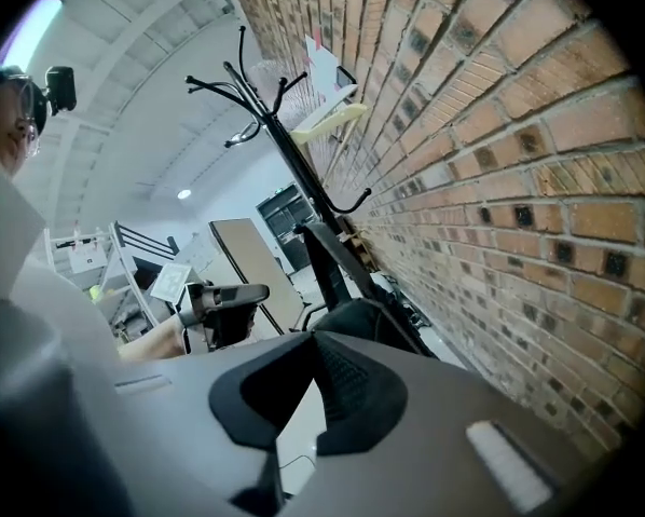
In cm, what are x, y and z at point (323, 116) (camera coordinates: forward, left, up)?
(26.5, -0.3, 28.7)

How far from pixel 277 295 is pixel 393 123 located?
2.34m

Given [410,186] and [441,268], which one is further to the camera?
[441,268]

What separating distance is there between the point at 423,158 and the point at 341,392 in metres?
0.52

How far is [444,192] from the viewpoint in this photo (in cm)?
36.4

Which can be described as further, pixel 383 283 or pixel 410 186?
pixel 383 283

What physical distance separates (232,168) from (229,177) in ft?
1.18

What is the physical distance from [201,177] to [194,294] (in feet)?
25.08

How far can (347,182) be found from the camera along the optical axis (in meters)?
1.27

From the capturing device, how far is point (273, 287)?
2330 millimetres

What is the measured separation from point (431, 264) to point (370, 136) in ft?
1.99

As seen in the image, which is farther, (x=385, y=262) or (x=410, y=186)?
(x=385, y=262)

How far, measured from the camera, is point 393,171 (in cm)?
55.0

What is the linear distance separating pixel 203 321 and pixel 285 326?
6.894 ft

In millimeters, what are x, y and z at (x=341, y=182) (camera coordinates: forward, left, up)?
(1452, -182, 715)

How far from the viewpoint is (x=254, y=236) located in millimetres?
2516

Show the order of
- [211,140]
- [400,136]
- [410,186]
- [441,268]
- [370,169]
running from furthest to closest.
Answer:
1. [211,140]
2. [370,169]
3. [441,268]
4. [410,186]
5. [400,136]

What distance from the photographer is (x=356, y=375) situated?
0.233ft

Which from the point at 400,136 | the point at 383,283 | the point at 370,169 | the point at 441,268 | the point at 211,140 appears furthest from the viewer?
the point at 211,140

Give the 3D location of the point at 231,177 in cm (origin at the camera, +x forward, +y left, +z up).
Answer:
(535.3, 349.5, 310.6)

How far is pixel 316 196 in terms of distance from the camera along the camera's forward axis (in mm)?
389

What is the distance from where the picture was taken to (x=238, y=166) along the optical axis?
207.95 inches

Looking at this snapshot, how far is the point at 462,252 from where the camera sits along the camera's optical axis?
0.42 meters
